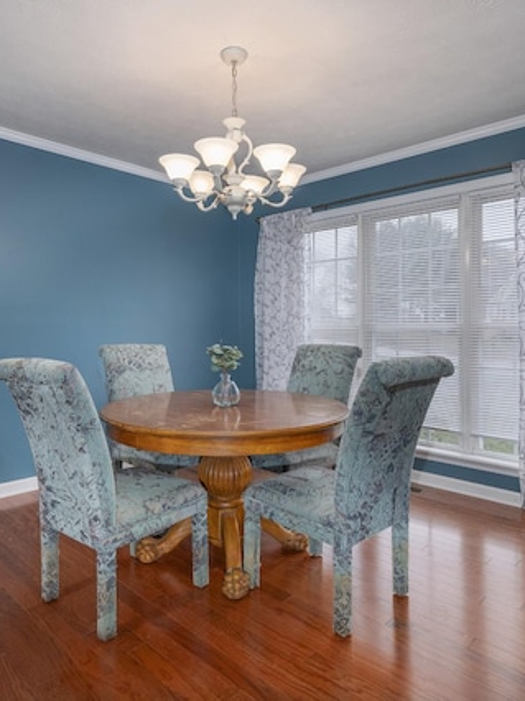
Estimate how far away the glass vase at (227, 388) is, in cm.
245.9
